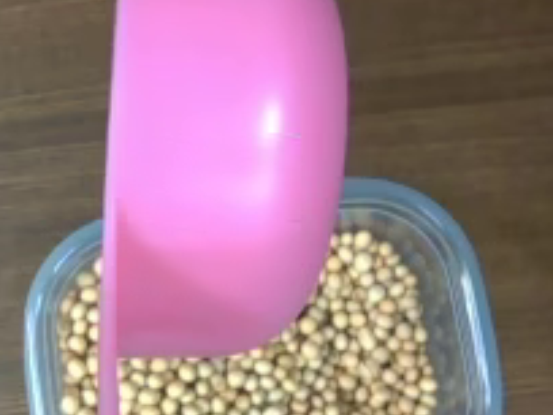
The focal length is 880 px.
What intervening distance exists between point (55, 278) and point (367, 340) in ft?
0.40

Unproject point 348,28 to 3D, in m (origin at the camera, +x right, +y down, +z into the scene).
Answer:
(0.029, -0.079, 0.410)

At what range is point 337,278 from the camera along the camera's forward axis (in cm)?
34.7

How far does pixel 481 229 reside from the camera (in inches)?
15.47

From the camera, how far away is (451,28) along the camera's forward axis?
0.41 m

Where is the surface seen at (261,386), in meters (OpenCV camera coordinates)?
(-0.006, 0.066, 0.325)

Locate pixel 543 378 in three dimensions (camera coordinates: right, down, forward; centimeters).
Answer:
(10.7, 7.1, 38.1)

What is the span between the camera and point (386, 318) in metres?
0.35

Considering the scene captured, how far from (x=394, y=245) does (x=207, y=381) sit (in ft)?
0.29

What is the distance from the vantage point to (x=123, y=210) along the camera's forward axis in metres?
0.10

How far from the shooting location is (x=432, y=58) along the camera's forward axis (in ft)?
1.34

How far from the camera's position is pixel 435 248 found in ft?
1.06

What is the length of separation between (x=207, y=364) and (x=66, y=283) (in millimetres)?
59

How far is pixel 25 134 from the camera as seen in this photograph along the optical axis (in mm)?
392

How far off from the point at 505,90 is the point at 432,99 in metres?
0.03

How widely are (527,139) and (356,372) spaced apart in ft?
0.43

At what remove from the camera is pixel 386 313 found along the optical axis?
34.7 cm
